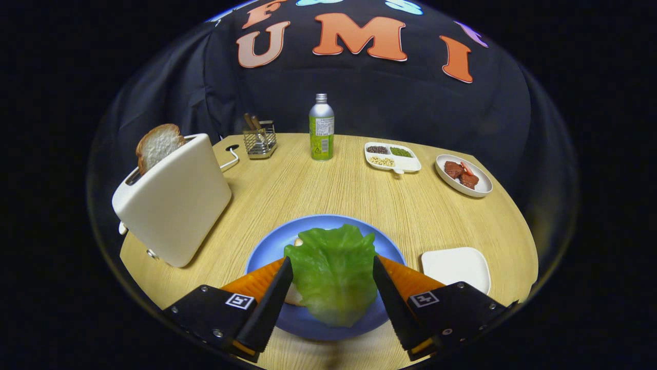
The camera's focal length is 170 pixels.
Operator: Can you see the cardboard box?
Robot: no
Operator: If you stretched a string from pixel column 256, row 190 straight to the green bottle @ column 321, row 131, how long would it be?
Robot: 22.4 cm
Operator: Point to a wooden table, then give the depth in centimetres.
Robot: column 318, row 190, 35.2 cm
Operator: Is a blue plate in the frame?
Robot: yes
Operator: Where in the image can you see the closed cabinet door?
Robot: The camera can't see the closed cabinet door from here.
Operator: At which pixel can you see the leafy greens, and how far away, in centimetres?
Robot: column 332, row 272, 15.4 cm
Operator: Using depth, how far is pixel column 346, row 199 from pixel column 347, row 185?
Robot: Around 5.1 cm.
